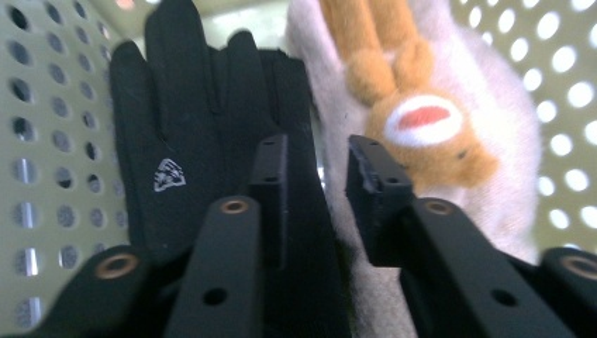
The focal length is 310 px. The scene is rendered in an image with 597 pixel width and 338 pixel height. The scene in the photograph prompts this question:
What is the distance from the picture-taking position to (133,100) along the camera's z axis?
137mm

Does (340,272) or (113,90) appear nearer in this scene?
(340,272)

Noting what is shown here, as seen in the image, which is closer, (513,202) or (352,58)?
(513,202)

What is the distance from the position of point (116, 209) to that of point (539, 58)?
19.4cm

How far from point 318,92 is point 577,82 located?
0.332 ft

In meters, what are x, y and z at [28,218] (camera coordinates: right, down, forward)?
(-0.086, 0.016, 0.097)

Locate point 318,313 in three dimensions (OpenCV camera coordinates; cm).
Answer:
(0.8, 5.4, 11.5)

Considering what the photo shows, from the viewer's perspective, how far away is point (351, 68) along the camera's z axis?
13.5 cm

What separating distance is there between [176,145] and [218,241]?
3.16 inches

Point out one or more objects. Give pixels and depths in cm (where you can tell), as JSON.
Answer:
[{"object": "black glove", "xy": [175, 106], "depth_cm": 13.8}, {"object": "cream soft toy", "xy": [493, 106]}, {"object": "basket wall", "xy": [48, 141], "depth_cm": 11.1}]

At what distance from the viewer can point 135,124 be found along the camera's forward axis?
13.5cm

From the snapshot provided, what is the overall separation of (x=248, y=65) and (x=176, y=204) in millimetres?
72

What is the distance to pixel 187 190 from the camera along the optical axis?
4.88 inches

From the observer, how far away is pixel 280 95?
5.64 inches

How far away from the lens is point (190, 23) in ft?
0.517

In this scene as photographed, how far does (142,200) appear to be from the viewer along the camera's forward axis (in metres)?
0.128

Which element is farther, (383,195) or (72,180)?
(72,180)

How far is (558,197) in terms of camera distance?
0.131 meters
